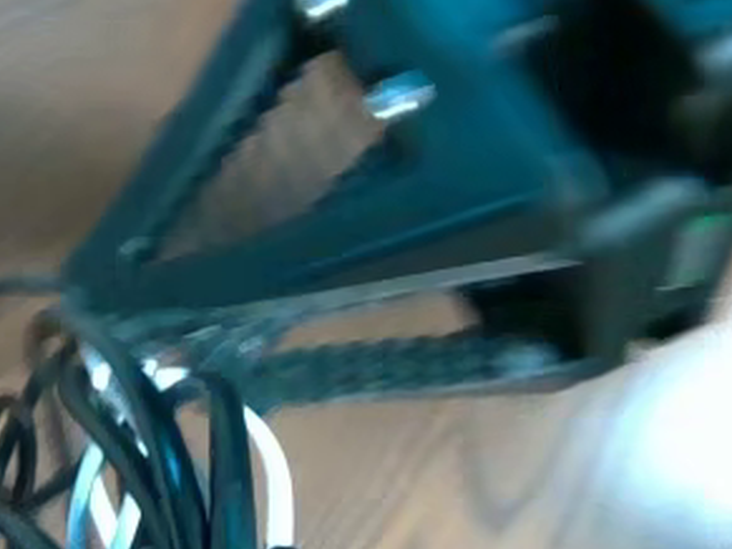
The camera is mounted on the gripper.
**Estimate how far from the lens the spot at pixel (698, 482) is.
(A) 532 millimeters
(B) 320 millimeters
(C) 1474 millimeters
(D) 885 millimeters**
A

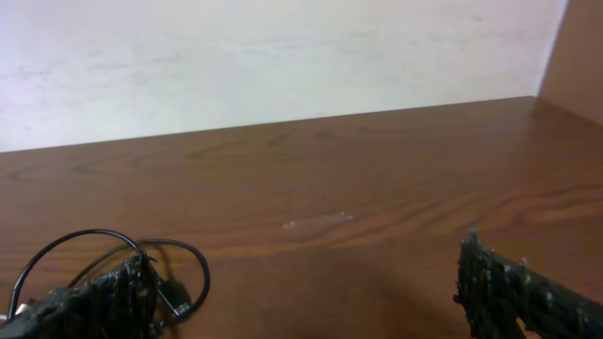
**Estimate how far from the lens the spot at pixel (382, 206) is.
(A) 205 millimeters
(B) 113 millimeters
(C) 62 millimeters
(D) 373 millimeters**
D

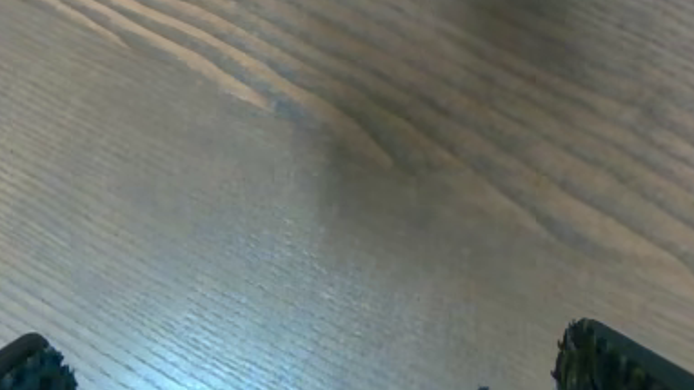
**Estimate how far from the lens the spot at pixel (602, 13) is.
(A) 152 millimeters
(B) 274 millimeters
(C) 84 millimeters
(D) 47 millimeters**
B

